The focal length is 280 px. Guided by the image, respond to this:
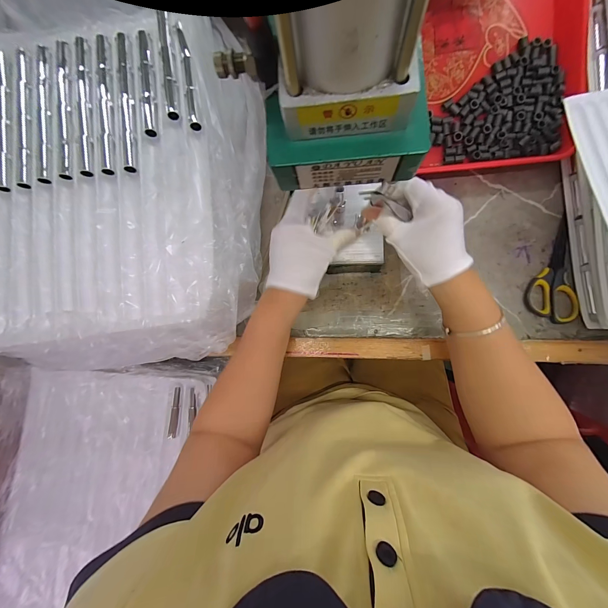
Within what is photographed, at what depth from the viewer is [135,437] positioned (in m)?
0.460

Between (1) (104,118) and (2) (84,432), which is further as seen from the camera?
(2) (84,432)

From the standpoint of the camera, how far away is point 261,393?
1.082 feet

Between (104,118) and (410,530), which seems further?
(104,118)

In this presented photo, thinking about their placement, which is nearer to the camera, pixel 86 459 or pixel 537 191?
pixel 537 191

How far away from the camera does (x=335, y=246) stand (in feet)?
1.105

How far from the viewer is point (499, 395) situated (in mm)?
291

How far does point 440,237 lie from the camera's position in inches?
10.66

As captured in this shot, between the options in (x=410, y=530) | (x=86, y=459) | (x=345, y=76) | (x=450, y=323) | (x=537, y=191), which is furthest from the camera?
(x=86, y=459)

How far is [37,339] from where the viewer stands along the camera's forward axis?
33.5 centimetres

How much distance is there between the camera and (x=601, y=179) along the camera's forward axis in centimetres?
29.2

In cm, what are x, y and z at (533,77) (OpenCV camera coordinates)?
(31.8, -31.5, 39.0)

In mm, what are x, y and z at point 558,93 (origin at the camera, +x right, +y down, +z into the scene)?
(347, -287, 383)

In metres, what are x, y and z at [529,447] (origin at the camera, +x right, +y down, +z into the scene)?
(0.225, 0.143, 0.281)

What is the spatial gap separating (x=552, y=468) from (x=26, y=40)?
2.634ft

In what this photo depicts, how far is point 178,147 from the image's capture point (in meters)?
0.364

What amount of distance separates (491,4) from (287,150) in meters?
0.474

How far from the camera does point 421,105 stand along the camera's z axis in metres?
0.170

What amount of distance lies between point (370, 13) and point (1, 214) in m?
0.499

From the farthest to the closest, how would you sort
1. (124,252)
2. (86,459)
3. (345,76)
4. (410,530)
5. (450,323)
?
(86,459) > (124,252) > (450,323) > (410,530) > (345,76)

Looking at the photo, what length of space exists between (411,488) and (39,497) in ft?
1.920

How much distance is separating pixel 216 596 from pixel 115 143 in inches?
18.64

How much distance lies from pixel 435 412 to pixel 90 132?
623 millimetres
